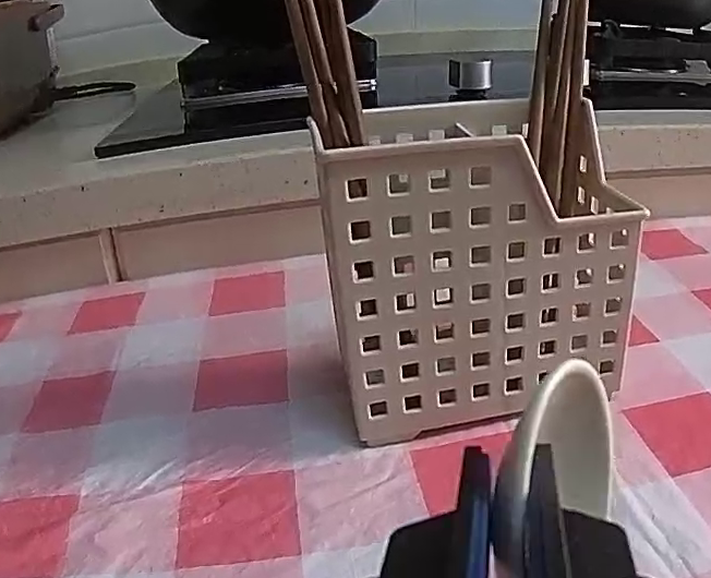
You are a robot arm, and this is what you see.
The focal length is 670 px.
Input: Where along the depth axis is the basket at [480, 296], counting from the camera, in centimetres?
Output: 30.1 cm
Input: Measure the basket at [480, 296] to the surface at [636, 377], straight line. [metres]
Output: 0.124 m
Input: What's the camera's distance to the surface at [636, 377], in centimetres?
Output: 35.4 cm
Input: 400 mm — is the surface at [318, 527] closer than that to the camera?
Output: yep
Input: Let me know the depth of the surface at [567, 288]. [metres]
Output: 0.302 m
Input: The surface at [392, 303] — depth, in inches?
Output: 11.6 in
